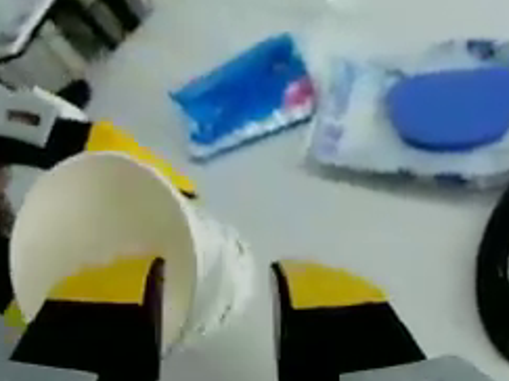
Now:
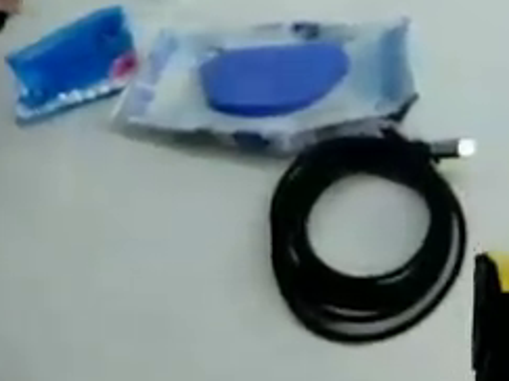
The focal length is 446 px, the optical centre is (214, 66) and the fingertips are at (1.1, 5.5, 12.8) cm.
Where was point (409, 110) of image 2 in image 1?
out of view
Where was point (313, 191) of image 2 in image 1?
out of view
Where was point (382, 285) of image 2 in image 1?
out of view
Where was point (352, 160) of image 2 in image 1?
out of view
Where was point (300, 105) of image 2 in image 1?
[491, 140]
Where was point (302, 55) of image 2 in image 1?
[483, 81]
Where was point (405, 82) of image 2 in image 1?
out of view
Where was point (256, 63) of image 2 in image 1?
[440, 92]
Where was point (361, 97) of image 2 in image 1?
out of view
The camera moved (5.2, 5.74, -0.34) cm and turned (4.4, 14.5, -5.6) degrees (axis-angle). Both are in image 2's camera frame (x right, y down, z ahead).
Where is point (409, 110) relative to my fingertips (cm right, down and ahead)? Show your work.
Same point in image 1: out of view, so can't triangulate
Depth by eye ≈ 23.2 cm
Right of the camera ≈ 10.9 cm
Down from the camera ≈ 2.5 cm
From the fingertips = (right, down, depth) − fingertips = (10.9, 2.5, 23.2) − (1.1, 5.5, 12.8) = (9.8, -3.0, 10.4) cm
Between the fingers? no
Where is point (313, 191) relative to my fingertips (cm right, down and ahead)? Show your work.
Same point in image 1: out of view, so can't triangulate
Depth by eye ≈ 23.0 cm
Right of the camera ≈ 5.3 cm
Down from the camera ≈ 6.7 cm
From the fingertips = (right, down, depth) − fingertips = (5.3, 6.7, 23.0) − (1.1, 5.5, 12.8) = (4.2, 1.2, 10.2) cm
Between the fingers? no
